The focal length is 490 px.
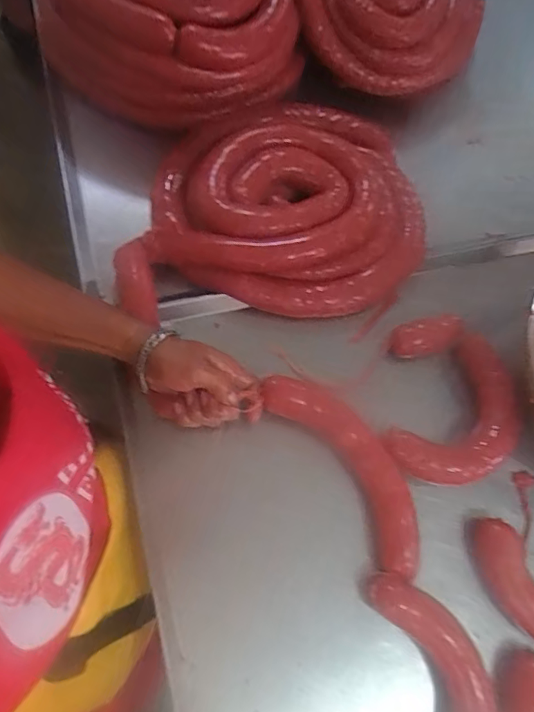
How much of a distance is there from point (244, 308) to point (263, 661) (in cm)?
35.8

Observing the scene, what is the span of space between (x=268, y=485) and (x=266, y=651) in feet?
0.496

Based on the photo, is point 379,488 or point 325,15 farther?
point 325,15

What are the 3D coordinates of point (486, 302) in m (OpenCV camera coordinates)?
(0.272, -0.066, 0.610)

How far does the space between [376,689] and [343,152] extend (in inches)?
22.59

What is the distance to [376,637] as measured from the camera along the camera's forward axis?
0.470m

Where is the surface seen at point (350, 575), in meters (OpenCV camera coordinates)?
(0.082, 0.215, 0.481)

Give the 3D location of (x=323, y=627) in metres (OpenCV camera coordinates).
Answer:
(0.054, 0.260, 0.471)

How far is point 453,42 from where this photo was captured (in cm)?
62.7

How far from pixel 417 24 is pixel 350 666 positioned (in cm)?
71.3

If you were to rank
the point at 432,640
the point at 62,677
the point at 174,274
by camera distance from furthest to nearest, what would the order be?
the point at 174,274, the point at 432,640, the point at 62,677

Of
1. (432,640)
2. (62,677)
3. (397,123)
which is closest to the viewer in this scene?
(62,677)

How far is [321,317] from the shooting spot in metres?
0.578

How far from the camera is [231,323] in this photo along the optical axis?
22.30 inches

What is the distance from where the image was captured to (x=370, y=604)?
47.2 centimetres

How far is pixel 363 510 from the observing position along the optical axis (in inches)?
19.52

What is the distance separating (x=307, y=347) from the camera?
22.49 inches

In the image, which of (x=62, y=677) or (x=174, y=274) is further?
(x=174, y=274)

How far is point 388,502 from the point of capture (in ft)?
1.605

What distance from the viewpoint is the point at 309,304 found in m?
0.571

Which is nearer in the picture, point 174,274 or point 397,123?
point 174,274

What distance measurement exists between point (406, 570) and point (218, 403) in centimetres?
24.3

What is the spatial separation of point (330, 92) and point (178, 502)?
0.596 metres
